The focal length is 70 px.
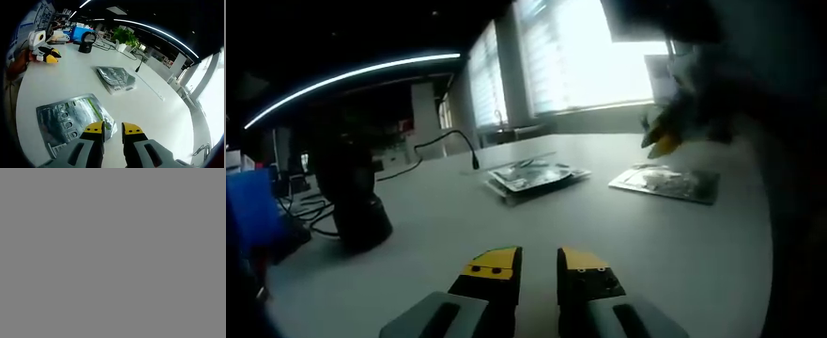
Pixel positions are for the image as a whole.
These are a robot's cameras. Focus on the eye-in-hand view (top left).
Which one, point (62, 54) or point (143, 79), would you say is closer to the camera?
point (62, 54)

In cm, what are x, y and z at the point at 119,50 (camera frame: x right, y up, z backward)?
(4.2, 45.5, -86.1)

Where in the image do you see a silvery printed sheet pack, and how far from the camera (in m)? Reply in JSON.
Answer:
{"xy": [72, 117], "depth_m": 0.117}

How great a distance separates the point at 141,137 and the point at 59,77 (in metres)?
0.243

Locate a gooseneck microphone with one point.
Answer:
(140, 63)

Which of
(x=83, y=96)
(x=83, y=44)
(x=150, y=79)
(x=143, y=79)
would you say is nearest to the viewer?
(x=83, y=96)

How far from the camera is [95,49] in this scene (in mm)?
524

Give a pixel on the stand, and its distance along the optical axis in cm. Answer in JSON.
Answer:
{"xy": [87, 36], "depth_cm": 32.8}

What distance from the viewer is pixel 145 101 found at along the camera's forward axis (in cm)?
26.7

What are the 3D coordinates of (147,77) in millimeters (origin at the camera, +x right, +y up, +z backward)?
(234, 67, -518)

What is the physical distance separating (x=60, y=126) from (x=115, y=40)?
0.994 m

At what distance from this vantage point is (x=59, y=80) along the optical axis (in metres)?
0.167

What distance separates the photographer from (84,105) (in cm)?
15.2

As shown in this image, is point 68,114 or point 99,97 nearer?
point 68,114

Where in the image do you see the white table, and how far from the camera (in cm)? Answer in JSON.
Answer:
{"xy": [154, 105], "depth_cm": 27.5}

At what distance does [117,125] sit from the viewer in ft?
0.496

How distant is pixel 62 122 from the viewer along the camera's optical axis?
9.9 cm

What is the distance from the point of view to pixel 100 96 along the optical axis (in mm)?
196

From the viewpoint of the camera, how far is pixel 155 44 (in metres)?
4.049

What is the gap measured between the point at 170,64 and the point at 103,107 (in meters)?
5.433

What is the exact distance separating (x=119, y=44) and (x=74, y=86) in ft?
2.693
